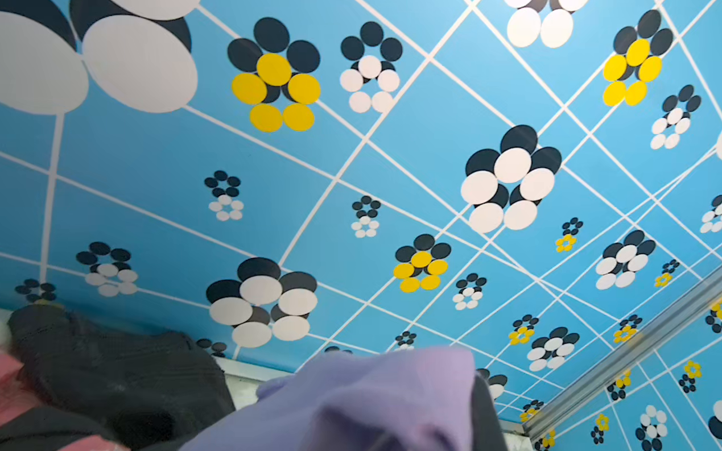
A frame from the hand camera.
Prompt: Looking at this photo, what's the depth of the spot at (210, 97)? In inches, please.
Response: I'd estimate 17.3 in.

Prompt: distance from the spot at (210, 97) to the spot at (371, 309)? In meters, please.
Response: Looks like 0.385 m.

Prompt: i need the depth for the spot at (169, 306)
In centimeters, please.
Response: Estimated at 63.1 cm.

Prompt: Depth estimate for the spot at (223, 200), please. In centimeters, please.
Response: Depth: 52.4 cm.

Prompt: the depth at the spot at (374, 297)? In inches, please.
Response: It's about 25.6 in away.

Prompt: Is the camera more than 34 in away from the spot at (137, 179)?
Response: No.

